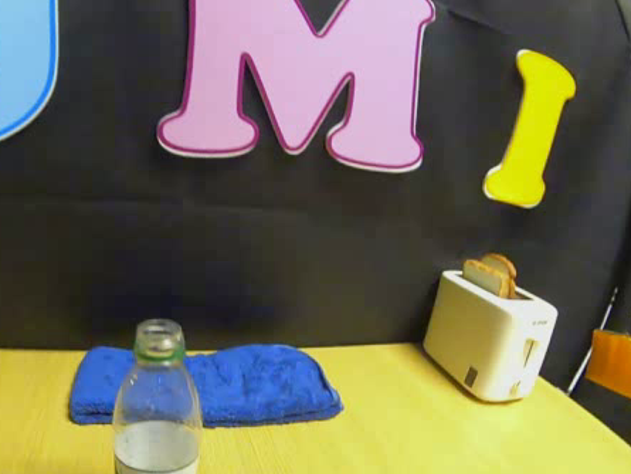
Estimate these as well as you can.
**Please verify whether the lens is less than 10 centimeters from the surface at (138, 202).**
no

**Tell me the distance from the viewpoint to the white toaster at (489, 337). Give it in centimeters. Answer in a sentence.**
The camera is 32.1 centimeters from the white toaster at (489, 337).

**Find the distance between the white toaster at (489, 337) and the surface at (400, 237). Give it in centimeters. Tell me briefly.**
About 10.7 centimeters.

**Which is the far one, the surface at (468, 138) or the surface at (227, 7)? Tell me briefly.**
The surface at (468, 138), I'd say.

